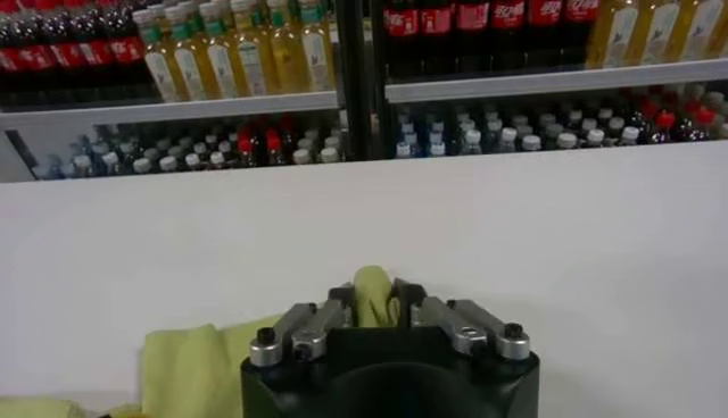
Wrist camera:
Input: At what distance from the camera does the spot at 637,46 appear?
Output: Roughly 0.737 metres.
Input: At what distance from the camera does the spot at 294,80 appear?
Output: Roughly 0.810 metres.
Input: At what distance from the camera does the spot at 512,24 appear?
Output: Roughly 0.724 metres.
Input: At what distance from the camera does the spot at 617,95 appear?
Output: Roughly 0.866 metres.
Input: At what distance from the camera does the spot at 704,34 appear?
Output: Roughly 0.710 metres.
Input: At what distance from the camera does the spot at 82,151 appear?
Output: Roughly 0.952 metres.
